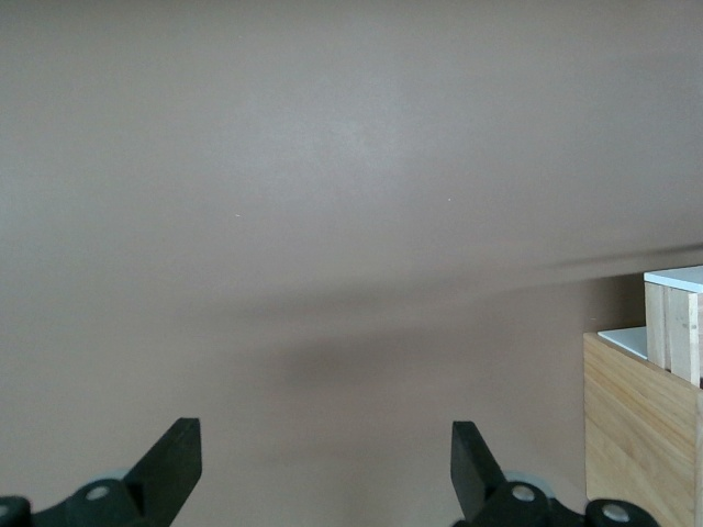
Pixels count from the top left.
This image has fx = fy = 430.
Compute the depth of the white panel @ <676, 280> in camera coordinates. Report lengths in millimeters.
about 436 mm
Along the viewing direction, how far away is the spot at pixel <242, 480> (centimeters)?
about 60.9 cm
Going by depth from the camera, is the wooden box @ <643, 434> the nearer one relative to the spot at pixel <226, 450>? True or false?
true
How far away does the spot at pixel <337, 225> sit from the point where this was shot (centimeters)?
about 55.9 cm
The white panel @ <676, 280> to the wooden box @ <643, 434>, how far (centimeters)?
about 18.4 cm
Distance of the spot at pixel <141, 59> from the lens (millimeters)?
about 524 mm
